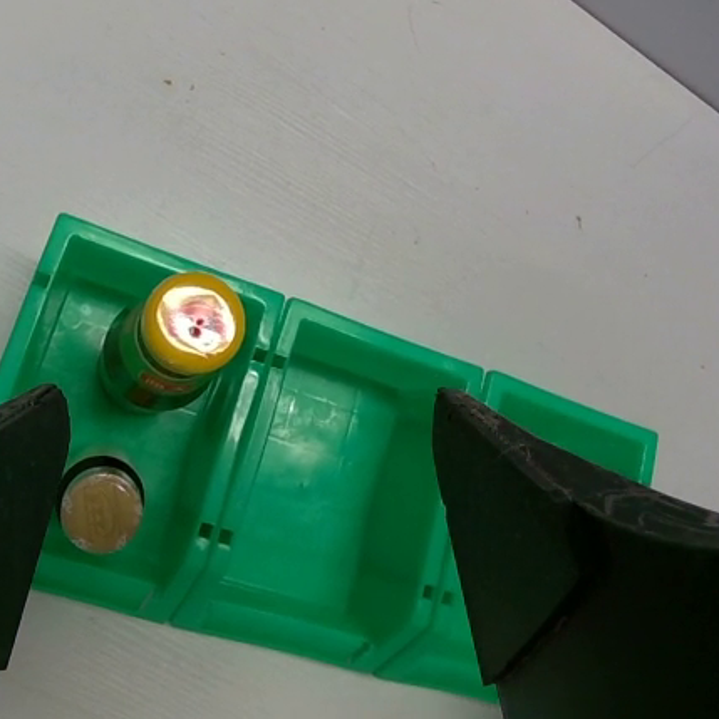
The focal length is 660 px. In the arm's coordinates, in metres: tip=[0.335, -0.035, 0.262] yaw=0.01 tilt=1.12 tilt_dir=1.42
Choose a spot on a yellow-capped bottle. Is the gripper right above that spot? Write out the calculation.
Yellow-capped bottle: at (166, 347)
Where the gripper would land: (130, 439)
Error right in the image ≈ -0.010 m, after correcting for the viewing angle (in raw pixels, the point is right of the landing spot)
Error up in the image ≈ 0.022 m
Image right, in the arm's axes = (cos(yaw), sin(yaw)) = (cos(0.01), sin(0.01)) = (1.000, 0.010)
Image up, in the arm's axes = (-sin(yaw), cos(yaw)) = (-0.010, 1.000)
Move = error right × image right + error up × image up = -0.010 × (1.000, 0.010) + 0.022 × (-0.010, 1.000) = (-0.010, 0.022) m
Goal = tip + move = (0.335, -0.035) + (-0.010, 0.022) = (0.325, -0.013) m
Distance to move = √((-0.010)² + 0.022²) = 0.024 m
Lined up (within 0.02 m)? 0.024 ≥ 0.02, so no
